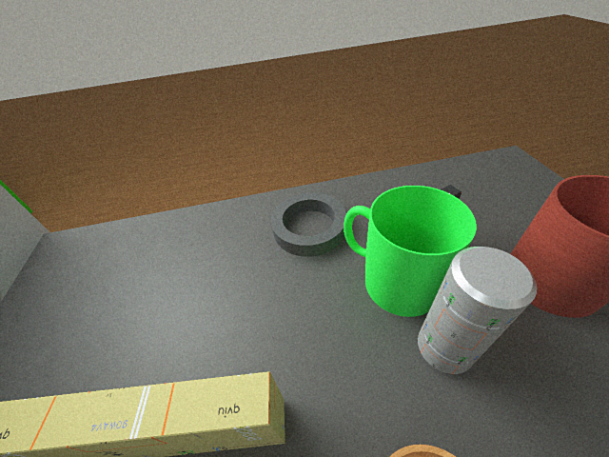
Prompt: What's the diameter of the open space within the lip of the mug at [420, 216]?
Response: 9.1cm

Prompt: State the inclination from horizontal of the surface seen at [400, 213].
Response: 89 degrees

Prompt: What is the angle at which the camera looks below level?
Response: 46 degrees

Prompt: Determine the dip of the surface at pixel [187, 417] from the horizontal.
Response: 0 degrees

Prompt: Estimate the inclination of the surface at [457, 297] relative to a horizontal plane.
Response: 90 degrees

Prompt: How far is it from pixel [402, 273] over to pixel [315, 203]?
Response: 20.9cm

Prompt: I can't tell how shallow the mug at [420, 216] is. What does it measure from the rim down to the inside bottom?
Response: 10.9cm

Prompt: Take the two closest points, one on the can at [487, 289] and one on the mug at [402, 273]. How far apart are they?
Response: 1.0cm

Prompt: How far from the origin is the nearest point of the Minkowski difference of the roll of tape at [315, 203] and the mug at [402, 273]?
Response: 2.7cm

